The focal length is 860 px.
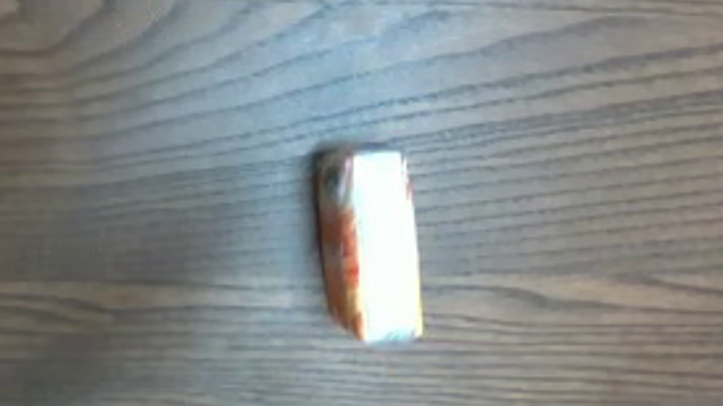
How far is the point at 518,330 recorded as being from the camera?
40.4 cm

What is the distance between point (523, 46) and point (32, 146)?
0.221 m

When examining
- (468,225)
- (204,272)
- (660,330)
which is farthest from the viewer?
(660,330)

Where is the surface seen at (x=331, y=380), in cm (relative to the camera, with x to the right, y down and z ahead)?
(-1.4, 7.9, 38.6)

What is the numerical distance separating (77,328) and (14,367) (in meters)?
0.032

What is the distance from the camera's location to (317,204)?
378mm

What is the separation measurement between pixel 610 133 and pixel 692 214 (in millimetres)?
57

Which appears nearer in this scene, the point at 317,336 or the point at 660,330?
the point at 317,336

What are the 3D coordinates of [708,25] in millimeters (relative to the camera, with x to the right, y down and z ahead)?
(160, -83, 414)

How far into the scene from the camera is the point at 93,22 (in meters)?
0.351

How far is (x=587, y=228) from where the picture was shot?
408 millimetres

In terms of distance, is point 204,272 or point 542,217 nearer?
point 204,272

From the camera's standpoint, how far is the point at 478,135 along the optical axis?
39.3 centimetres

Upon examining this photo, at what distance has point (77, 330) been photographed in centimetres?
35.9

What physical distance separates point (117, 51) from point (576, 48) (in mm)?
206

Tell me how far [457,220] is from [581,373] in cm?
9.5

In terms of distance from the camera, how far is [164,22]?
35.8cm

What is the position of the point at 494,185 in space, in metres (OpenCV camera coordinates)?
(0.059, -0.008, 0.396)

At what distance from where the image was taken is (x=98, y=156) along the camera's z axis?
35.6cm

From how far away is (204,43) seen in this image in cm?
36.2

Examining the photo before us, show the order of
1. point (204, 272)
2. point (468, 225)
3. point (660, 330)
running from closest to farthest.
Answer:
point (204, 272) → point (468, 225) → point (660, 330)

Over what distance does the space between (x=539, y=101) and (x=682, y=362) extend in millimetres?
143
